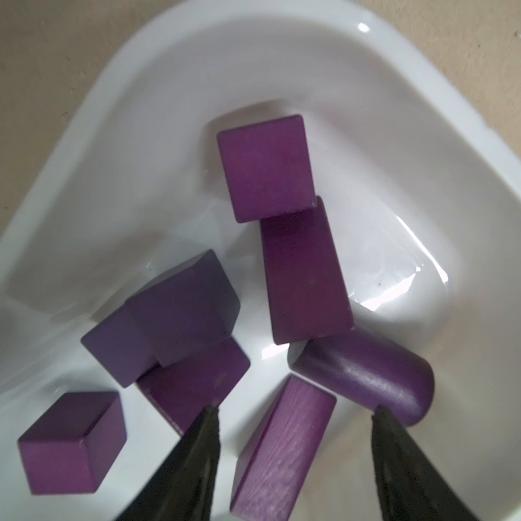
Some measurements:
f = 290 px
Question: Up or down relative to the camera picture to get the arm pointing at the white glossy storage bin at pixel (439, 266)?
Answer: up

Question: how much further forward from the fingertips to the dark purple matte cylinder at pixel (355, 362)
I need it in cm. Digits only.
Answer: 2.5

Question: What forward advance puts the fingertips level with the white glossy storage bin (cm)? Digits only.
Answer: 5.8

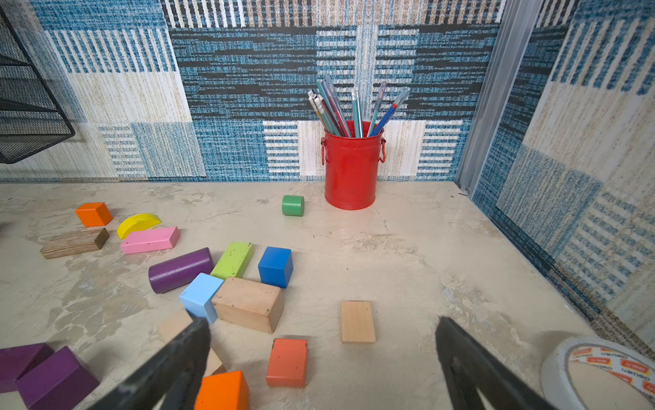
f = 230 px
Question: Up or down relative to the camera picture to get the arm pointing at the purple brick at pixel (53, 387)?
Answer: down

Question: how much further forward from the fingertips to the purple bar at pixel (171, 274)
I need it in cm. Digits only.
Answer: 12.8

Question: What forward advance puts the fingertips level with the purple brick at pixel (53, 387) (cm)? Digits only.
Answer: 2.9

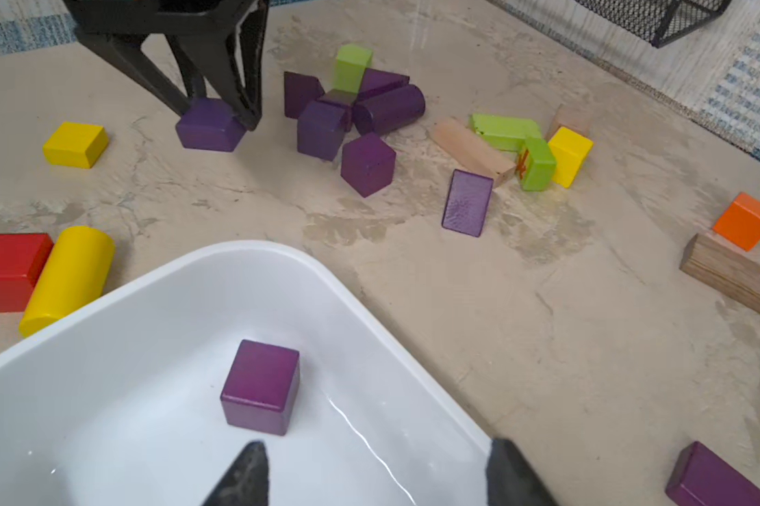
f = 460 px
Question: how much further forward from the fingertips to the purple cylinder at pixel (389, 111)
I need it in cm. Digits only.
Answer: 31.9

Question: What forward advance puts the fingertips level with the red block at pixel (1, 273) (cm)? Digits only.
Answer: 13.4

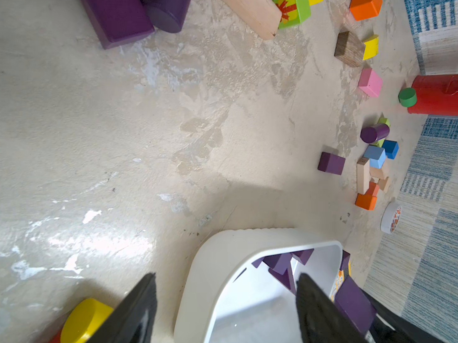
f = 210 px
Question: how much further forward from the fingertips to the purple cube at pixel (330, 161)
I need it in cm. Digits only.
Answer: 23.7

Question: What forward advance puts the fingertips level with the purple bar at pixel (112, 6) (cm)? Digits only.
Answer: 8.6

